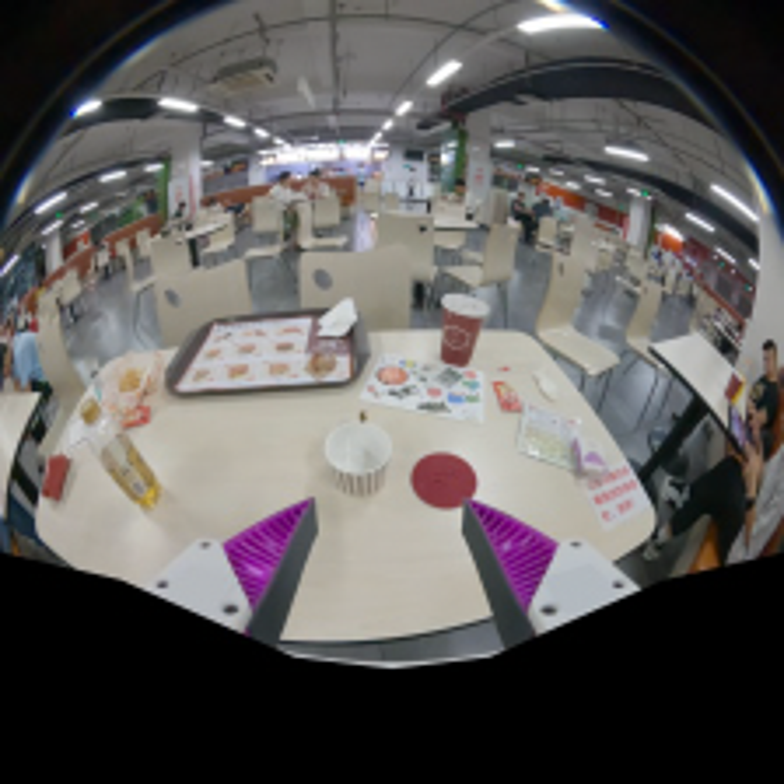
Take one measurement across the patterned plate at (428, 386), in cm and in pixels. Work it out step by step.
Physical size ≈ 21.0 cm
Opposite edges: (368, 379), (482, 397)
Size in pixels = √((482 − 368)² + (397 − 379)²) = 115 px
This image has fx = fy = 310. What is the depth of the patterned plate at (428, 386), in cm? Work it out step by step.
Distance = focal length × physical size ÷ size in pixels = 310 × 21.0 ÷ 115 = 56.6 cm
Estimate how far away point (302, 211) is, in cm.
246.5
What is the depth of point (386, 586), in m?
0.28
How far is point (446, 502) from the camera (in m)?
0.37
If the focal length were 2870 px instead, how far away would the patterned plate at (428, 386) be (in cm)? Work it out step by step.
Distance = focal length × physical size ÷ size in pixels = 2870 × 21.0 ÷ 115 = 524.1 cm
